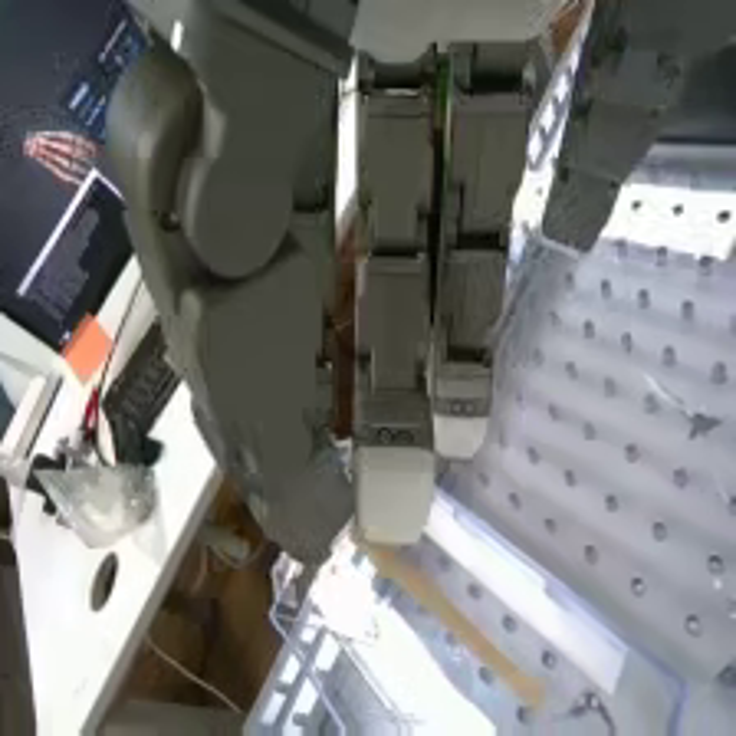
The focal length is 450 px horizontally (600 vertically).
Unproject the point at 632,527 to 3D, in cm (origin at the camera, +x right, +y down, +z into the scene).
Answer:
(14.2, 6.7, 24.4)

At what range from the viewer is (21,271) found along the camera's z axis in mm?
748

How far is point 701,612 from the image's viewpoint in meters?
0.216

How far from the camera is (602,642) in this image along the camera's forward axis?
23.1 cm

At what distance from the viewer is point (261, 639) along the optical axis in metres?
1.314

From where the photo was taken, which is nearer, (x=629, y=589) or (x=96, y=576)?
(x=629, y=589)

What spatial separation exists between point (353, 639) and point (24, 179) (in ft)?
2.556

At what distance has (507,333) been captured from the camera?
34.1cm

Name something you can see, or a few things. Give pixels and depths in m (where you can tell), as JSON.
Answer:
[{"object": "tan chopstick", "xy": [468, 632]}, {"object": "white strip", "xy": [527, 593], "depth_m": 0.260}]

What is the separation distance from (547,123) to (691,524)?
27.5cm

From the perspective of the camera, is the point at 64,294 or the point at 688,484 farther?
the point at 64,294

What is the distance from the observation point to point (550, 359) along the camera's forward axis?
31.0 cm

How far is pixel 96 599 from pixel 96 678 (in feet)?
0.295

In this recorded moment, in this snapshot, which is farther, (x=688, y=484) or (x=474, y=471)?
(x=474, y=471)

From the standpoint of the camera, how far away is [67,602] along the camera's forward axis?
2.166 ft

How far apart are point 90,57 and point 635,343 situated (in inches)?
33.38

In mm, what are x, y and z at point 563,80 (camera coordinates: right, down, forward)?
(170, -192, 399)

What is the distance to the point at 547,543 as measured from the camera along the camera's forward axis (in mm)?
267
